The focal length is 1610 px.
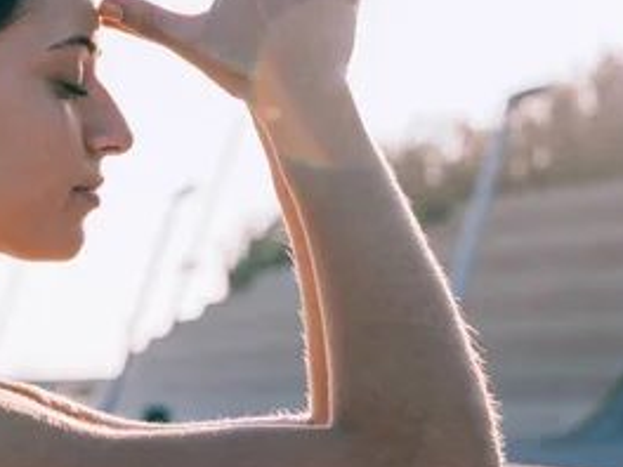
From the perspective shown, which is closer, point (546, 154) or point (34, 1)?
point (34, 1)

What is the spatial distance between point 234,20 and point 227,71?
0.05 meters

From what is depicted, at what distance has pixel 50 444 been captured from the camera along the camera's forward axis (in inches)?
56.4

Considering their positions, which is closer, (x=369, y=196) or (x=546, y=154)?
(x=369, y=196)

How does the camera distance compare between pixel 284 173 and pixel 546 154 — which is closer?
pixel 284 173

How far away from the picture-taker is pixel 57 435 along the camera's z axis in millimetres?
1443

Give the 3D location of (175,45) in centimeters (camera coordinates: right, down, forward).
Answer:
(-14, -20, 168)

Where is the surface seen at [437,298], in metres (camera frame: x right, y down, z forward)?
(0.12, 0.06, 1.52)

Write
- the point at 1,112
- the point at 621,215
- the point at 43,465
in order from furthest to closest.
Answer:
the point at 621,215, the point at 1,112, the point at 43,465

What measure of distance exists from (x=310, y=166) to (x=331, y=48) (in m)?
0.12

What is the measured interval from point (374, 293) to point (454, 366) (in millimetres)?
99

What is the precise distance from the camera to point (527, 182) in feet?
142

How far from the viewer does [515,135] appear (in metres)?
44.4

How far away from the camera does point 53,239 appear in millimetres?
1735

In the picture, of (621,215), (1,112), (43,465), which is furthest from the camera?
(621,215)

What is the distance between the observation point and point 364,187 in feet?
5.09

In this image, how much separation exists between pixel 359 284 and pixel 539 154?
1672 inches

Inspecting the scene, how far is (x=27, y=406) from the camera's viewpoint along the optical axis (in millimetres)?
1490

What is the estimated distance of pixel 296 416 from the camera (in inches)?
71.8

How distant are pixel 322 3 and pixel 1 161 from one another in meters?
0.39

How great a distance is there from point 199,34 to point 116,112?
0.54 ft

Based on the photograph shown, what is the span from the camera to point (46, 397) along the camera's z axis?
1.93m

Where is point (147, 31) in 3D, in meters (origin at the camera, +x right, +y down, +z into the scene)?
(-0.18, -0.22, 1.73)
